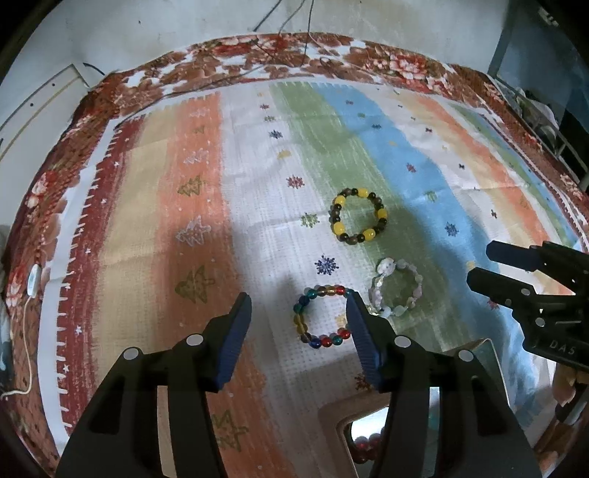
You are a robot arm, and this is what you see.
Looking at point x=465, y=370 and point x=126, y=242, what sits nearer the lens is point x=465, y=370.
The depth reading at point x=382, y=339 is 78 mm.
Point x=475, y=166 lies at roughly 354 mm from the camera.
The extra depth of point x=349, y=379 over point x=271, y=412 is 22 mm.
